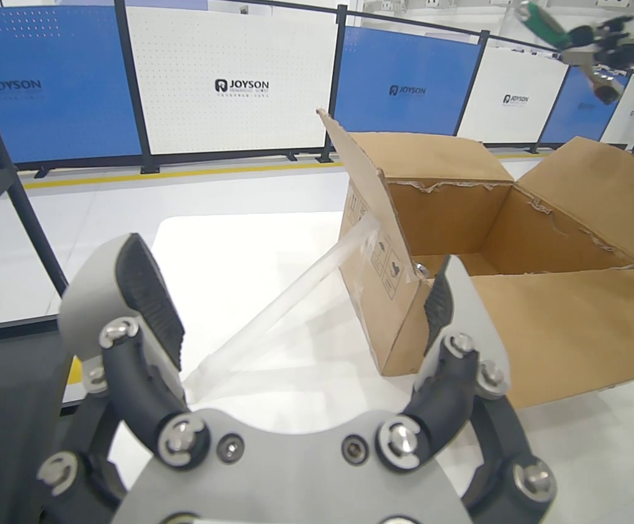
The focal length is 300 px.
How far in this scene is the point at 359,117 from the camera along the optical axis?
8.465ft

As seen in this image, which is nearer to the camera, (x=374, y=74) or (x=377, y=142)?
(x=377, y=142)

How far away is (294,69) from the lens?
7.021 feet

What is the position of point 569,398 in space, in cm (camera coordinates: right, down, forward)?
(31.8, 17.2, 38.8)

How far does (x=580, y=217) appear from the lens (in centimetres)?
42.8

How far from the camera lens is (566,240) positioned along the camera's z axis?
0.445 meters

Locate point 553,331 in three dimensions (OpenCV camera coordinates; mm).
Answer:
(214, 63, 281)

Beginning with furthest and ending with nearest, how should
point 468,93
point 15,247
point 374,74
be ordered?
point 468,93, point 374,74, point 15,247

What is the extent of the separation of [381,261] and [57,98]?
7.903 ft

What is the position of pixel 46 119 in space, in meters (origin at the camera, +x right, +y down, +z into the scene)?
(-1.790, -0.939, 1.683)

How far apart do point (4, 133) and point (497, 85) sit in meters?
4.093

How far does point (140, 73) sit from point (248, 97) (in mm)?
752

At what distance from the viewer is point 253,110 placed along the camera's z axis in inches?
86.90

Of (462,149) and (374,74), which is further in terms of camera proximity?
(374,74)

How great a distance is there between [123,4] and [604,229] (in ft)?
7.940

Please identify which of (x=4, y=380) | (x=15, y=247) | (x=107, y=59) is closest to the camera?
(x=4, y=380)

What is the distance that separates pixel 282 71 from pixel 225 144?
0.704 m

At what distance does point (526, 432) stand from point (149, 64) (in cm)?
244.9

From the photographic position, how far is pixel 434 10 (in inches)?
171.21

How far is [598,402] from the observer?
38.8cm

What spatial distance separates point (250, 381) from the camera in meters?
0.354

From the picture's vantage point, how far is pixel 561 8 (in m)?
4.411

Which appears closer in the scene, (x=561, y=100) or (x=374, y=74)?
(x=374, y=74)
